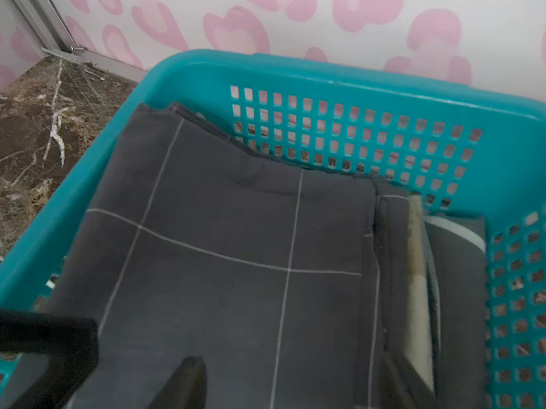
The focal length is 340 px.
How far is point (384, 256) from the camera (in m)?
0.197
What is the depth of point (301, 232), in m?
0.201
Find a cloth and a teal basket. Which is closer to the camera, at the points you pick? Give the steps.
Cloth: at (237, 259), depth ≈ 18.6 cm
Teal basket: at (492, 155), depth ≈ 20.6 cm
Compare the depths: 18.6 < 20.6
Answer: cloth
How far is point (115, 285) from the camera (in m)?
0.158
